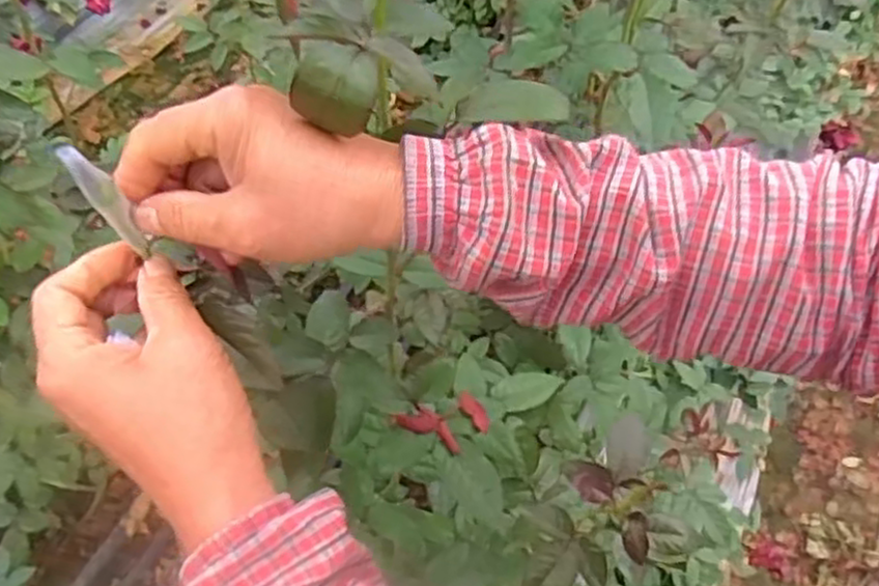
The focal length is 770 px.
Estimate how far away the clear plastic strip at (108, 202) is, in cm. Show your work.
Opposite edges: (63, 143), (149, 257)
Actual span ≈ 6.5 cm
Span in pixels = √((149 - 63)² + (257 - 143)²) = 143 px
Depth = focal length · actual span / span in pixels = 770 · 6.5 / 143 = 35.0 cm
